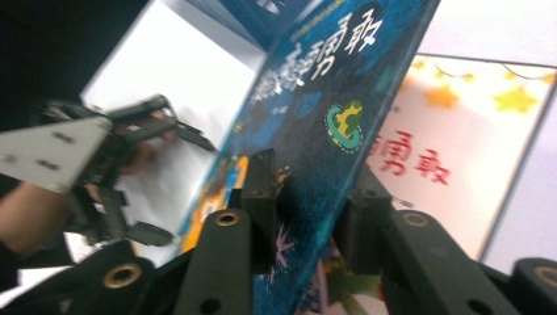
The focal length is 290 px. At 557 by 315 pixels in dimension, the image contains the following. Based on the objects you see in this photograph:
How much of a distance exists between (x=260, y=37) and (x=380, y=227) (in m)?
0.25

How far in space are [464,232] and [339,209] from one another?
0.441 ft

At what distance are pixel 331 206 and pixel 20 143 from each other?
22.2 cm

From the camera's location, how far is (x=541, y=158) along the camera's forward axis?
161 millimetres

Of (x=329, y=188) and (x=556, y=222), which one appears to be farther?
(x=556, y=222)

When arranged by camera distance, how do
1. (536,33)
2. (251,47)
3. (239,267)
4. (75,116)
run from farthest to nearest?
(251,47) → (75,116) → (536,33) → (239,267)

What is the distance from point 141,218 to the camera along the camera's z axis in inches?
12.94

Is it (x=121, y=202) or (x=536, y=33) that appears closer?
(x=536, y=33)

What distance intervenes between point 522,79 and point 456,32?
5.8 centimetres

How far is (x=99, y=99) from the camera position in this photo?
487 mm

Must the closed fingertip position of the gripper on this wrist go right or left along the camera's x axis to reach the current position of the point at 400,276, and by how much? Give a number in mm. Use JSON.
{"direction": "right", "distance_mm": 19}

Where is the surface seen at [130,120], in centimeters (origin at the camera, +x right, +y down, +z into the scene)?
(-13.6, -3.4, 26.2)

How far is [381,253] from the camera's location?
73 millimetres

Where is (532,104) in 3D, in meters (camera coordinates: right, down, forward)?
(0.154, -0.032, 0.172)

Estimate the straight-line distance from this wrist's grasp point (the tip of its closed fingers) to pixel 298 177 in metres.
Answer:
0.007

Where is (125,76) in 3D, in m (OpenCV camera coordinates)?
(-0.247, -0.130, 0.460)

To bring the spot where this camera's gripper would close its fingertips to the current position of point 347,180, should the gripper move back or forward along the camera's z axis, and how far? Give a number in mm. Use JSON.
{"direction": "back", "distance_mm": 35}

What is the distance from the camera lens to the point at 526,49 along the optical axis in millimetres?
183

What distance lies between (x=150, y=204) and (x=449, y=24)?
33.6 centimetres

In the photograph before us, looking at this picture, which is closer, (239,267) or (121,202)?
(239,267)

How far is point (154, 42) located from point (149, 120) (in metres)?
0.23

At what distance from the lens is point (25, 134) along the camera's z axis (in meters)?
0.19

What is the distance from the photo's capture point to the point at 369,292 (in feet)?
0.57

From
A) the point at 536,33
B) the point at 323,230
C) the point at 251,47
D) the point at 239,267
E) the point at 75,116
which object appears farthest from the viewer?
the point at 251,47

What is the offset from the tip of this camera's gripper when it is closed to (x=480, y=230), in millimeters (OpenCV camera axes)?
(109, 36, 52)

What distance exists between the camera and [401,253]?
0.06 meters

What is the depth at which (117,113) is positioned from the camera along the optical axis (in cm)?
25.2
